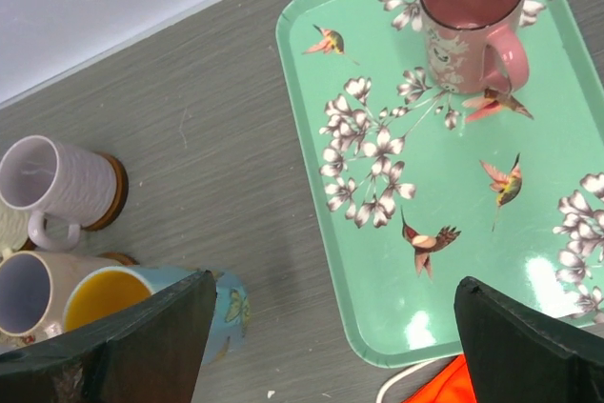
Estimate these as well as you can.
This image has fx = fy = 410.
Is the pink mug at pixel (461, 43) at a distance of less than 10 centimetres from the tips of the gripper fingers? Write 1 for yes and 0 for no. 0
